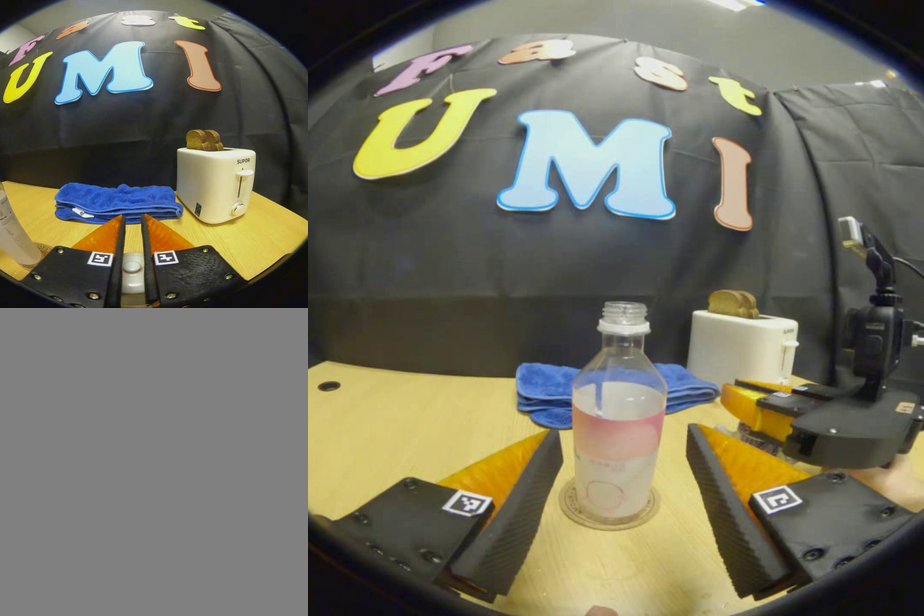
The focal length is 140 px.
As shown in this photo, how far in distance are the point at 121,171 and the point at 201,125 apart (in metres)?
0.33

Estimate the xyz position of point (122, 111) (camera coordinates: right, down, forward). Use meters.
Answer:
(-0.097, -0.155, 0.415)

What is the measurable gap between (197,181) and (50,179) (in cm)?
51.1

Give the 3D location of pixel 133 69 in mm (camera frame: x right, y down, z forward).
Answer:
(-57, -343, 399)

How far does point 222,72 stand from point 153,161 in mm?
534

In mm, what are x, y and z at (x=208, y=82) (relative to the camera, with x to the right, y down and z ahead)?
(230, -315, 447)

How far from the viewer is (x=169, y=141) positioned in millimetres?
448

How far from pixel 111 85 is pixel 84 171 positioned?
1.147 feet

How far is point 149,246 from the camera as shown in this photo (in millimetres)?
78

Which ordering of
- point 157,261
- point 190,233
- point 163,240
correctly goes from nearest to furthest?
point 157,261 < point 163,240 < point 190,233

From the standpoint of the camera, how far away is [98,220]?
250mm

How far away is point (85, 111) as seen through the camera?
398 millimetres

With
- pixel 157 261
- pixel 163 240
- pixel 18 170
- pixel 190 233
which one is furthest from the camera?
pixel 18 170

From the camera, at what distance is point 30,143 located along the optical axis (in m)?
0.38

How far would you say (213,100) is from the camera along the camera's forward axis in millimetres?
454

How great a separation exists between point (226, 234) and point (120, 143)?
1.314ft

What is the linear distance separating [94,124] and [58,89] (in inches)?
9.31

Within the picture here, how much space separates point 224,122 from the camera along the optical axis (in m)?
0.47

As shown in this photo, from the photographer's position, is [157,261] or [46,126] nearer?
[157,261]

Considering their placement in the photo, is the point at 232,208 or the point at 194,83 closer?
the point at 232,208

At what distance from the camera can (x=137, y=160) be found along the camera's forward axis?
1.451 ft

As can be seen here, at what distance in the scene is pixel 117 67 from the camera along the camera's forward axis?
1.288 ft
